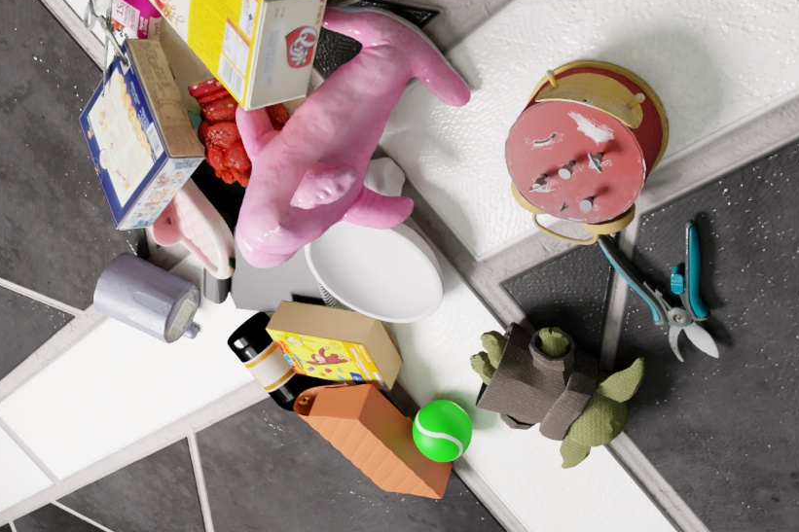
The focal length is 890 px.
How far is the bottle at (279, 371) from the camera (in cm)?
107.7
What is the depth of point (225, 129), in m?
0.83
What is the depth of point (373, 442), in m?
1.00
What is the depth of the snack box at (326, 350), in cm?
99.6
